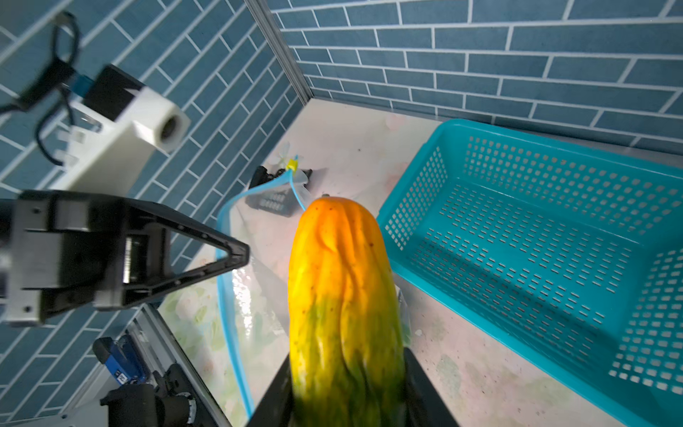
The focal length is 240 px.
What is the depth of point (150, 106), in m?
0.148
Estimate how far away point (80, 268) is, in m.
0.121
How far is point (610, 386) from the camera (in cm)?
27.6
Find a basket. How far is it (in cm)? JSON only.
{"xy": [532, 228], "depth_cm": 39.0}
